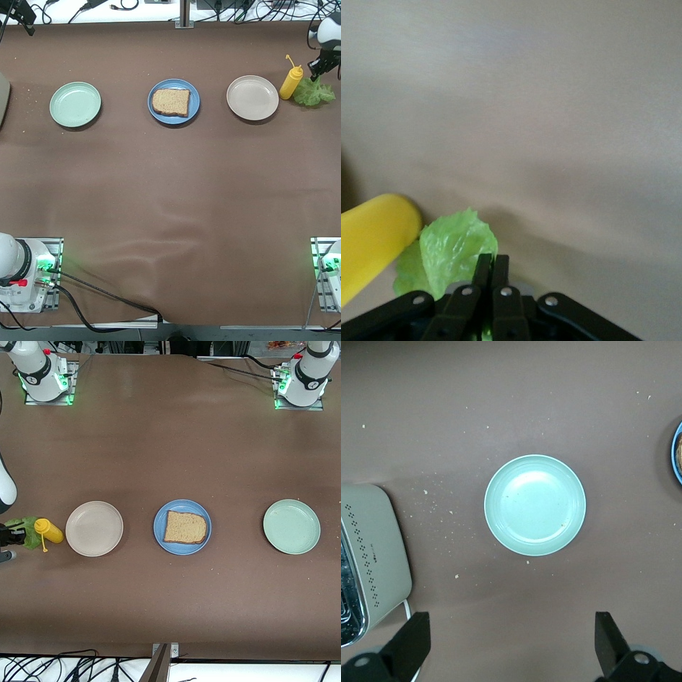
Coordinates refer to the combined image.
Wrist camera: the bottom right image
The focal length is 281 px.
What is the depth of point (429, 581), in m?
0.579
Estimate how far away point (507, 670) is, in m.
0.600
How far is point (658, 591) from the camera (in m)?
0.584
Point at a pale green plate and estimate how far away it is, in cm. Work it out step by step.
Pixel: (535, 505)
Opposite edges: (483, 505), (586, 505)
Apparent span = 586 − 483 = 103 px
Physical span ≈ 20.0 cm
Depth = focal length × physical span ÷ apparent span = 281 × 20.0 ÷ 103 = 54.6 cm
